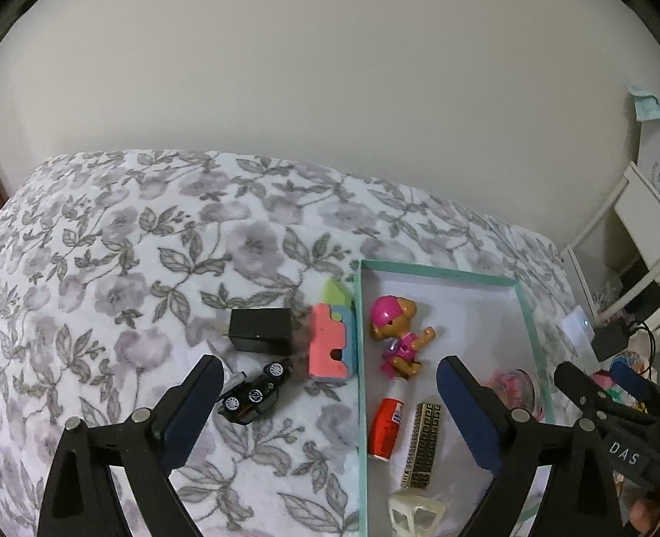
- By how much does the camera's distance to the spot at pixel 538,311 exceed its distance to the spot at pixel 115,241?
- The distance from the camera to the spot at pixel 538,311 minus the distance to the spot at pixel 115,241 comes out to 4.8 centimeters.
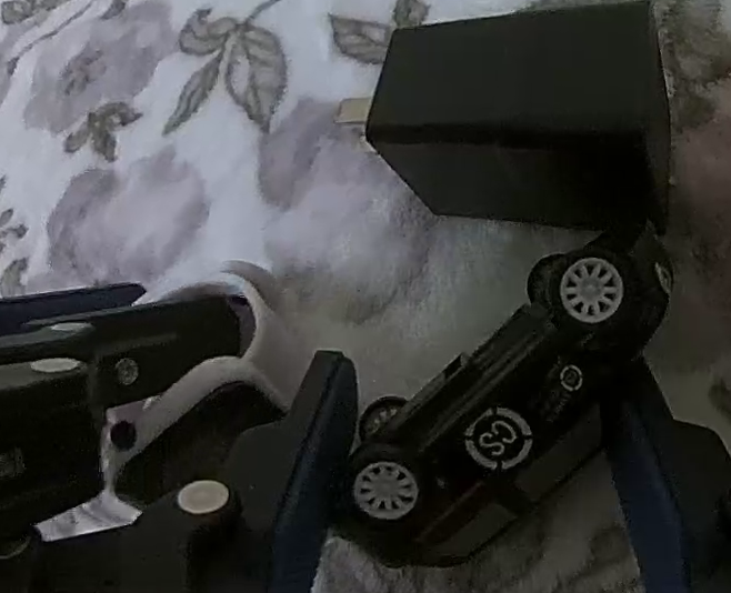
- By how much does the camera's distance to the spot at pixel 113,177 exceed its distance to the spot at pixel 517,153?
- The distance from the camera to the spot at pixel 113,177 minus the distance to the spot at pixel 517,153 comes out to 9.1 centimeters.
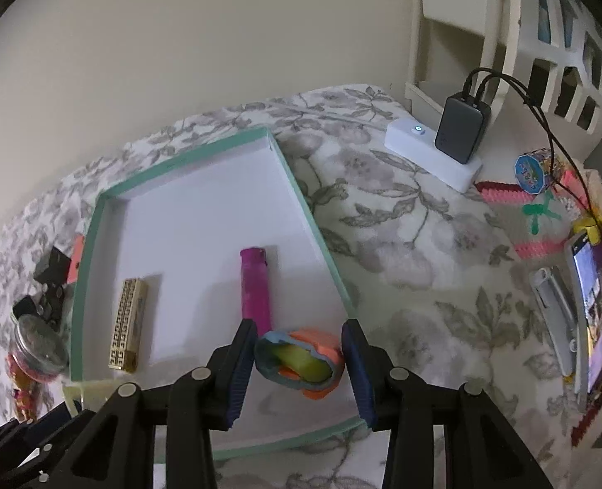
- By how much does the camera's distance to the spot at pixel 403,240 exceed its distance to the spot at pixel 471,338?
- The distance from the camera to the spot at pixel 403,240 minus the distance to the spot at pixel 471,338 comes out to 5.6 centimeters.
